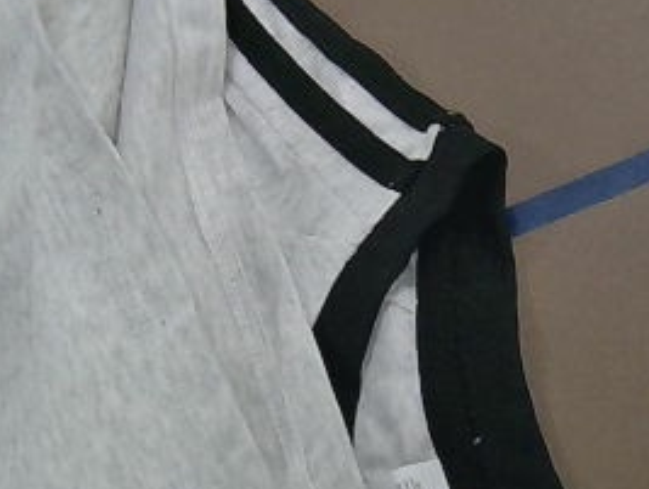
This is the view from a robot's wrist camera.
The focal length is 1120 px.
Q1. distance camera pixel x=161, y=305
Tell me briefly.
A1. Roughly 13.9 in.

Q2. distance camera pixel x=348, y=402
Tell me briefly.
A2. Roughly 12.4 in.

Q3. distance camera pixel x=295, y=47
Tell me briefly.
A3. Roughly 15.1 in.

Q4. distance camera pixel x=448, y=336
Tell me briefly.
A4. Roughly 12.3 in.

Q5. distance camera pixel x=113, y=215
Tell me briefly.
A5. Roughly 14.5 in.

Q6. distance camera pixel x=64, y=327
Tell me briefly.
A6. Roughly 14.4 in.

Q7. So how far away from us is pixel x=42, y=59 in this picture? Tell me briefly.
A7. That's 15.6 in.

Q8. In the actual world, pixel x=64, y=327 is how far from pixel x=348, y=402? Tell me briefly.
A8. Close to 4.1 in.

